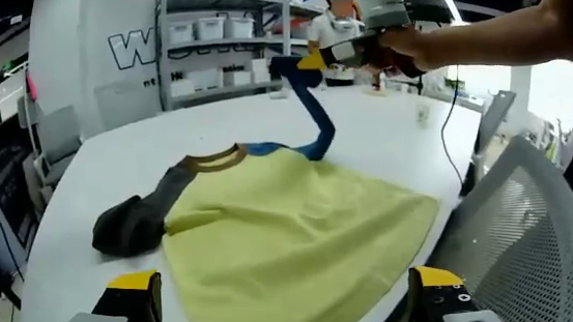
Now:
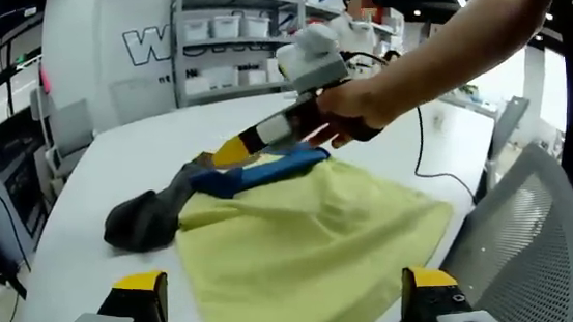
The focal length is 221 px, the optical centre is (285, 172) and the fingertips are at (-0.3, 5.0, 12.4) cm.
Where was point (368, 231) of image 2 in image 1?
[353, 227]
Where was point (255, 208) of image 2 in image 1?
[238, 210]
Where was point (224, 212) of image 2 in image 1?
[208, 216]
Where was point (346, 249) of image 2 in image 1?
[330, 246]
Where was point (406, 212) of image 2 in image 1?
[392, 208]
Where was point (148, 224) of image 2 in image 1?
[135, 229]
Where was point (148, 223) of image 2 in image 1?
[135, 228]
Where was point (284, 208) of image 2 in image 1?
[267, 209]
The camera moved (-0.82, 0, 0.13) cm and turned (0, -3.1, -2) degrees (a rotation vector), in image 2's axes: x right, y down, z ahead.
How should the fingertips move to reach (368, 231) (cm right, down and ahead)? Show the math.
Same point in image 1: (353, 227)
Lens distortion: small
Without the rotation = (353, 227) rotated by (0, 3.1, 2) degrees = (364, 231)
Parallax in x = 364 − 368 = -4 px, too small to triangulate
Estimated depth ≈ 24.8 cm
Right of the camera ≈ 10.0 cm
Down from the camera ≈ 7.1 cm
From the fingertips = (right, down, depth) − fingertips = (10.0, 7.1, 24.8) − (-0.3, 5.0, 12.4) = (10.3, 2.1, 12.4) cm
Would the fingertips close on that exact spot? no
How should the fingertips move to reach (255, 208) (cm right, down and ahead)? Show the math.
Same point in image 1: (238, 210)
Lens distortion: small
Without the rotation = (238, 210) rotated by (0, 3.1, 2) degrees = (249, 208)
Parallax in x = 249 − 255 = -6 px, too small to triangulate
Estimated depth ≈ 29.1 cm
Right of the camera ≈ -4.1 cm
Down from the camera ≈ 4.8 cm
From the fingertips = (right, down, depth) − fingertips = (-4.1, 4.8, 29.1) − (-0.3, 5.0, 12.4) = (-3.8, -0.2, 16.7) cm
Would the fingertips close on that exact spot? no
